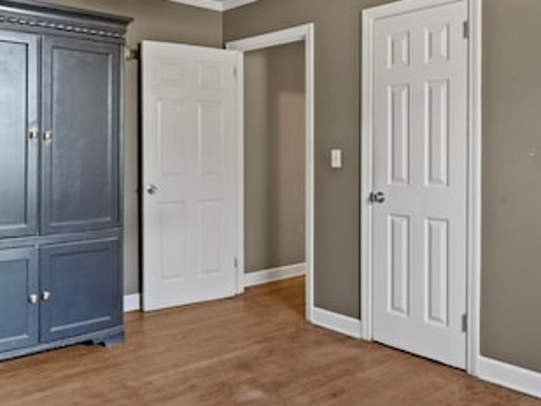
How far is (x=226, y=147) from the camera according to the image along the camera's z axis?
4750mm

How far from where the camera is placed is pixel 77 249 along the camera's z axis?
3.43 metres

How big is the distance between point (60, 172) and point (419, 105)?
214 cm

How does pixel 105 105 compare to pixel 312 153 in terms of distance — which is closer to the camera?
pixel 105 105

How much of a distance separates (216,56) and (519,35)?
2351mm

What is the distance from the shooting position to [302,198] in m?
5.67

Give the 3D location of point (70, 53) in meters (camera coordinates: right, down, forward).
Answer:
(-1.18, -0.88, 3.27)

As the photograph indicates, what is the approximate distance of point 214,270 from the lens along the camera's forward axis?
4.80 m

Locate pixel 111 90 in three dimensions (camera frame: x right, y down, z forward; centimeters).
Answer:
(-99, -70, 347)

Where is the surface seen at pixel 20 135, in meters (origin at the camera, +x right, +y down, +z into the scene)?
(-1.40, -0.38, 3.13)

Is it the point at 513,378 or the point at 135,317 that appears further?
the point at 135,317

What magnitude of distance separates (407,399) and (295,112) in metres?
3.11

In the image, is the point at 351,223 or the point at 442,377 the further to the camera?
the point at 351,223

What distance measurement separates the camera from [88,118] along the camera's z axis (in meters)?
3.40

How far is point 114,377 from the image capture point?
318 cm

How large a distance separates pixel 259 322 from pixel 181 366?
0.96 metres

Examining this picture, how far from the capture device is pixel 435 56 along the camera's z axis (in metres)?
3.35

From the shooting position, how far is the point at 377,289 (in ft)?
12.5

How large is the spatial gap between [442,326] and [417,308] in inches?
6.7

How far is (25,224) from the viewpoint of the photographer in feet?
10.5

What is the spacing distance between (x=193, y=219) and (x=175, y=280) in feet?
1.61
